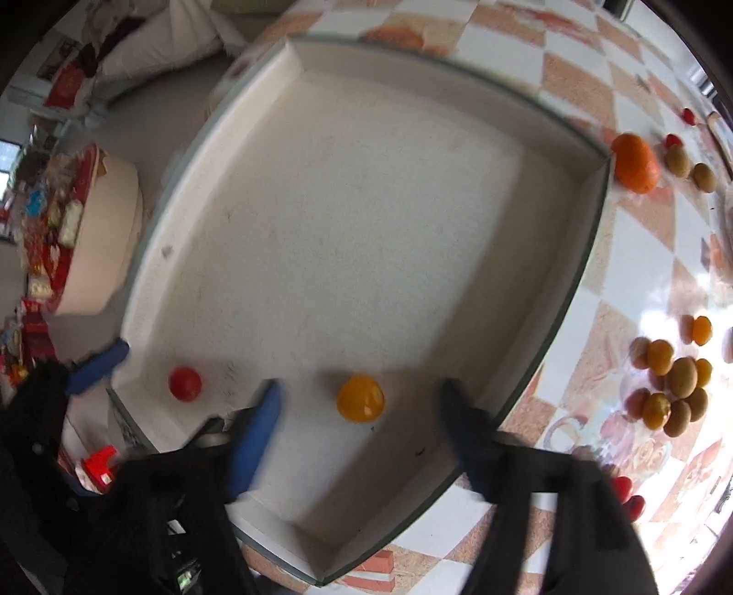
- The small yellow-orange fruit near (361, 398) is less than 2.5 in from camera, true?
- no
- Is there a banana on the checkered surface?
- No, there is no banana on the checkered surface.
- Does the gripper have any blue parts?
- Yes, it does.
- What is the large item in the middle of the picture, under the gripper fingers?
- It is a shallow, light-colored tray or box with raised sides and a dark rim.
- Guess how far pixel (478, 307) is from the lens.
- 4.9 in
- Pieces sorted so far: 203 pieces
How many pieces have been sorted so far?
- 203 pieces
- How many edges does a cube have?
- 12 edges
